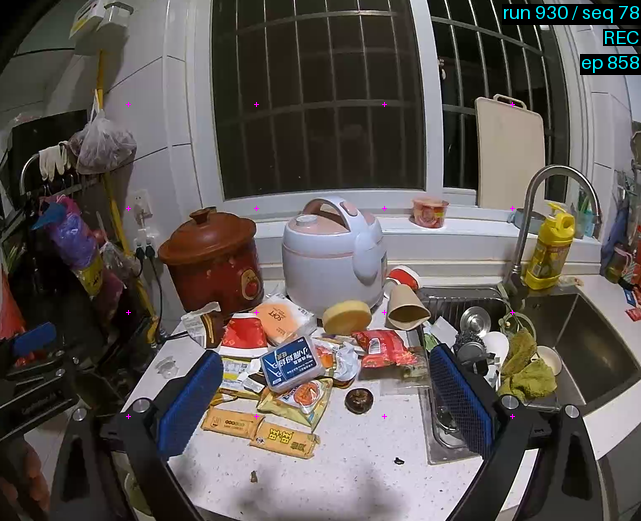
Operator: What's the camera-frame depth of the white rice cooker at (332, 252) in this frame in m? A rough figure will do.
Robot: about 0.42 m
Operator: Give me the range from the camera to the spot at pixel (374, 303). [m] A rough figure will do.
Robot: about 0.49 m
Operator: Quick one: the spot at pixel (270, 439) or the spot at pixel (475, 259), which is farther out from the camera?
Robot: the spot at pixel (475, 259)
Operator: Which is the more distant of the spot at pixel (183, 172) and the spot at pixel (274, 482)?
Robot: the spot at pixel (183, 172)
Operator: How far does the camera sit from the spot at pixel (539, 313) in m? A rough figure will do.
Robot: about 0.52 m
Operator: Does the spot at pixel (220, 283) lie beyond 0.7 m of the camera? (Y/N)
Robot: N
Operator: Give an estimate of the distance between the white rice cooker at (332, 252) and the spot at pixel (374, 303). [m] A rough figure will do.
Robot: about 0.15 m
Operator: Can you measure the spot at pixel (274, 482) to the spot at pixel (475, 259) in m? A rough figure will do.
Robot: about 0.67 m
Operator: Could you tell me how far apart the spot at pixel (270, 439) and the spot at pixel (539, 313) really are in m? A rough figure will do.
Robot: about 0.73 m
